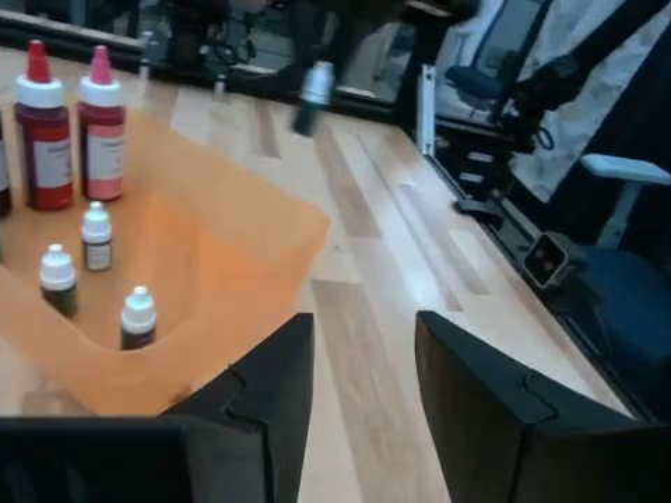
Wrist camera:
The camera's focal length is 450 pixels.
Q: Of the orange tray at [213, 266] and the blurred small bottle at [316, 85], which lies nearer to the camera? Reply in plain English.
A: The orange tray at [213, 266] and the blurred small bottle at [316, 85] differ in depth, and the closer of them is the blurred small bottle.
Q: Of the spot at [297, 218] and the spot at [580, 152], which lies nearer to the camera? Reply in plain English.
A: The spot at [297, 218] and the spot at [580, 152] differ in depth, and the closer of them is the spot at [297, 218].
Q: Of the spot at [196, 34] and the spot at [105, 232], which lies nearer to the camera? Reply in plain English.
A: The spot at [196, 34] and the spot at [105, 232] differ in depth, and the closer of them is the spot at [105, 232].
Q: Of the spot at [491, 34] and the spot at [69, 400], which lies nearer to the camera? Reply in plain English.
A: The spot at [491, 34] and the spot at [69, 400] differ in depth, and the closer of them is the spot at [69, 400].
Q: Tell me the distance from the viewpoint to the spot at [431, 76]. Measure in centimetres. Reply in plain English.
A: From the lens, the spot at [431, 76] is about 75.6 cm away.
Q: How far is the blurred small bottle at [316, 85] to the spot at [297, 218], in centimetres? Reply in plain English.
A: The segment joining the blurred small bottle at [316, 85] and the spot at [297, 218] has a length of 10.0 cm.
